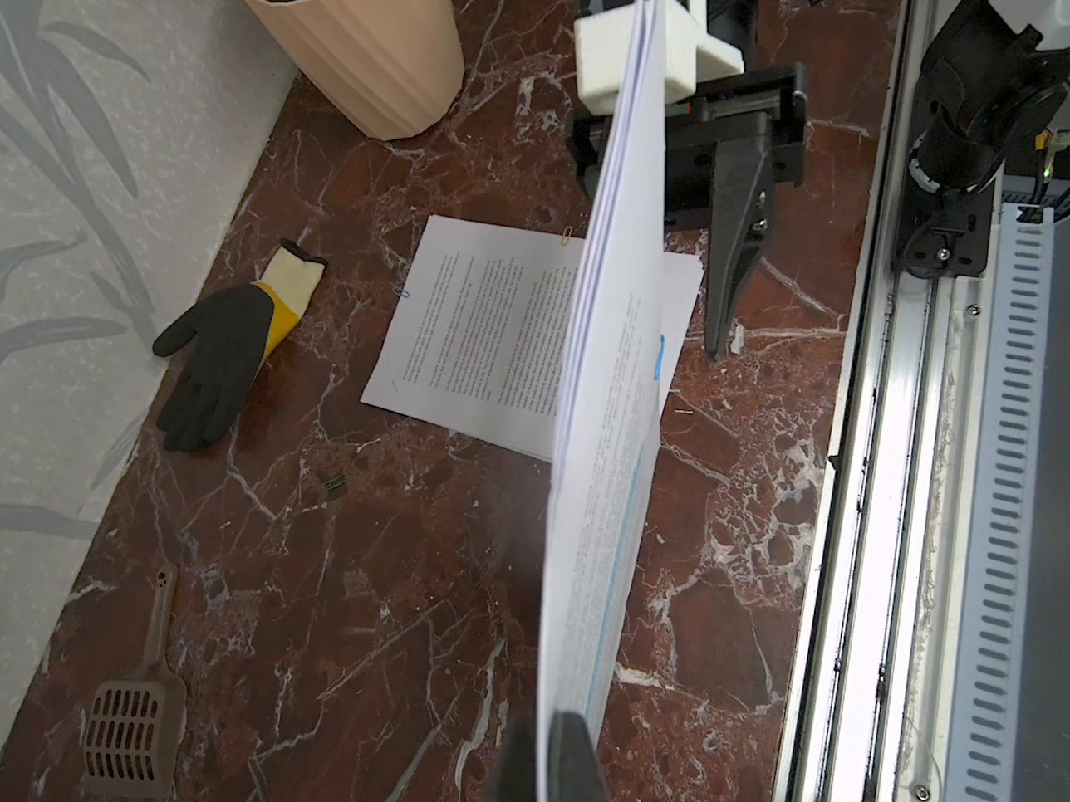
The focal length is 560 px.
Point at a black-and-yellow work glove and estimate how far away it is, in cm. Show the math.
Pixel: (238, 323)
Edge pixels: (162, 430), (285, 241)
Size in pixels = sqrt((285 - 162)^2 + (430 - 241)^2) = 225 px
Physical size: about 23.8 cm
Distance = focal length * physical size / size in pixels = 560 * 23.8 / 225 = 59.2 cm
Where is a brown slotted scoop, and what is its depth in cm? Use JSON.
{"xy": [139, 704], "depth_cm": 51.7}
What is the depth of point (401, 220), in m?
0.63
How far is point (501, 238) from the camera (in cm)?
59.6
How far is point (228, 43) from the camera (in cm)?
67.7
